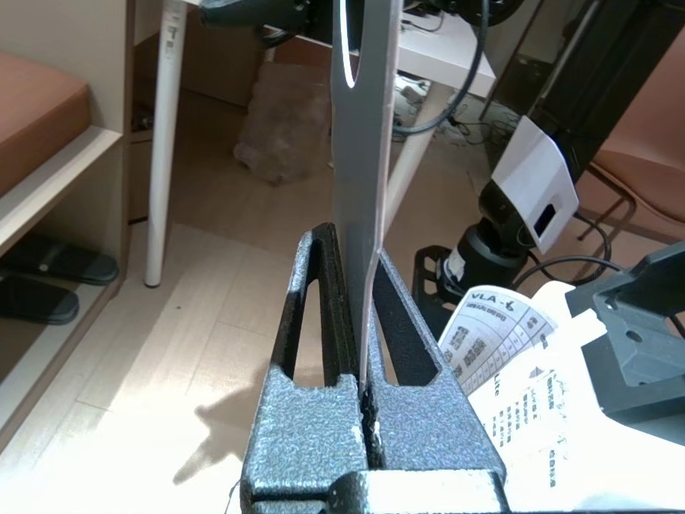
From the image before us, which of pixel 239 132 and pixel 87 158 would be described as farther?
pixel 239 132

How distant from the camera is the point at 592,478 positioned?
23.7cm

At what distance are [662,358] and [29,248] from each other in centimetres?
112.3

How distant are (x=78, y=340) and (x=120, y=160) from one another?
1.291 ft

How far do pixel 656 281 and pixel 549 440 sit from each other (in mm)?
109

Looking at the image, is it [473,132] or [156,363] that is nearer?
[156,363]

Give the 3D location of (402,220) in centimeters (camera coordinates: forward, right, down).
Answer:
(175.5, 21.1, -12.8)

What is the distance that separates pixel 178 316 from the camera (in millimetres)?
1133

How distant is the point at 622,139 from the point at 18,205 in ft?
5.941

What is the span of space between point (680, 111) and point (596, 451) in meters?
1.817

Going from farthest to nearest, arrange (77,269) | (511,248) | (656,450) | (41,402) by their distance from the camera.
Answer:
(77,269) > (41,402) > (511,248) > (656,450)

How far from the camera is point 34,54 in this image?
79.8cm

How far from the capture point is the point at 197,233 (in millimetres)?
1364

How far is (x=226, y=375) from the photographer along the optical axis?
1.065m

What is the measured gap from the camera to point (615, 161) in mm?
1576

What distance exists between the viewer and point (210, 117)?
1.841m

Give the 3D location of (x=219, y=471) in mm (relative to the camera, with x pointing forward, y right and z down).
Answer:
(906, -236, 413)

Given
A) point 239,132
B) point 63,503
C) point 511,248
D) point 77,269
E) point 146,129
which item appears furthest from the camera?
point 239,132

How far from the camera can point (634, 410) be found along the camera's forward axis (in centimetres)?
23.9

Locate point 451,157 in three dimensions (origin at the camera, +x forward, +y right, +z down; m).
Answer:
(2.288, 0.497, -0.456)

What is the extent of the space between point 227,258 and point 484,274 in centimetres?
84.8

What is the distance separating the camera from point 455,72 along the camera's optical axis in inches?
30.43
